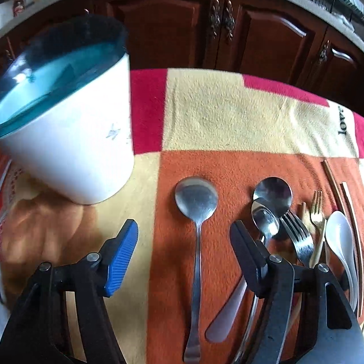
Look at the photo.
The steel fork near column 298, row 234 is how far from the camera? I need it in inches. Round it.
Approximately 5 in
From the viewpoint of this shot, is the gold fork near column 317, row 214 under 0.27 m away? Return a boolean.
True
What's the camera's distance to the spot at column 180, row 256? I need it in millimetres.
Approximately 136 mm
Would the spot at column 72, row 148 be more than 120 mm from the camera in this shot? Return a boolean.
False
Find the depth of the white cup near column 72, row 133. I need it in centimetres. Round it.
Approximately 8 cm
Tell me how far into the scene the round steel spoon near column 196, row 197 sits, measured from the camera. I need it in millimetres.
Approximately 158 mm
